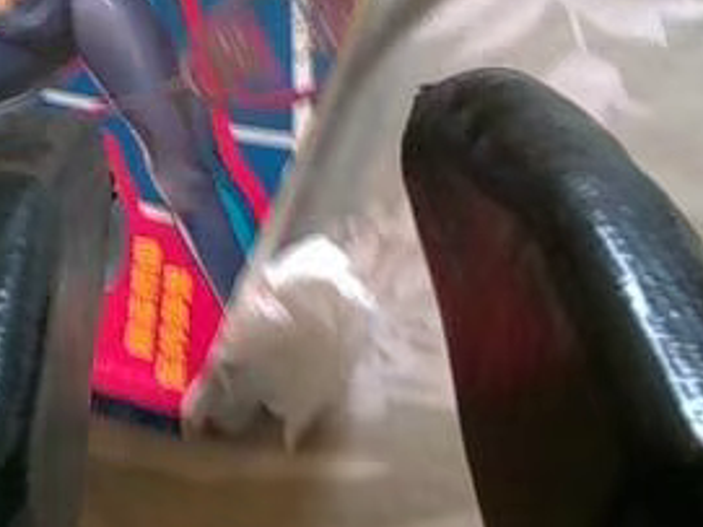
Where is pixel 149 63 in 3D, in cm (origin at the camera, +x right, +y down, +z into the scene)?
(-5.2, -5.1, 26.4)

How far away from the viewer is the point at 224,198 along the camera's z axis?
0.244 metres

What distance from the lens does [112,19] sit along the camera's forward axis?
0.272 meters

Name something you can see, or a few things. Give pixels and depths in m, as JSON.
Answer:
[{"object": "crumpled tissue", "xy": [281, 341], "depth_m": 0.226}]

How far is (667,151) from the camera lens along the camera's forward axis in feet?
0.868

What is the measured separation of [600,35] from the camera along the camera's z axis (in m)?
0.283

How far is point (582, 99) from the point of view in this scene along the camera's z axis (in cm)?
27.2

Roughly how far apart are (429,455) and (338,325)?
1.42 inches

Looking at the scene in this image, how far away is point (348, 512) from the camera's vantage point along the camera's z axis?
0.765 ft

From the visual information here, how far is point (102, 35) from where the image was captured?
270 mm

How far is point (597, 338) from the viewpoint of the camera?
6.4 centimetres

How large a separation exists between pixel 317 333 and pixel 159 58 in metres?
0.089

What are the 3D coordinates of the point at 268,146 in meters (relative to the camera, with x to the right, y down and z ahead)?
(-0.020, -0.028, 0.250)

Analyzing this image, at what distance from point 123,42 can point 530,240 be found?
0.217m
